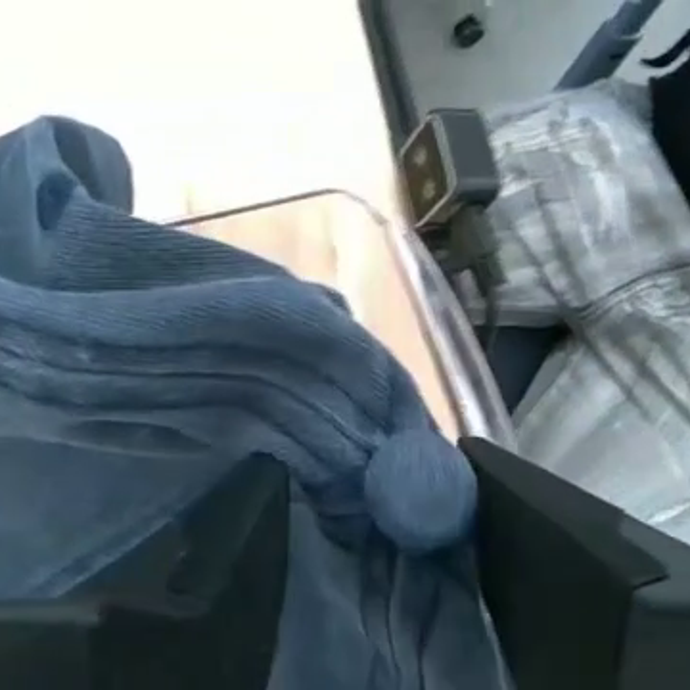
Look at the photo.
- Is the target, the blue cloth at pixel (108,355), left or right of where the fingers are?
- Left, as far as I can tell.
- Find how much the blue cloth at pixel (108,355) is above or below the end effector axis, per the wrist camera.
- Around 0.6 inches up, I think.
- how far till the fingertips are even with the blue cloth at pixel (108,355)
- Something like 0.4 inches.
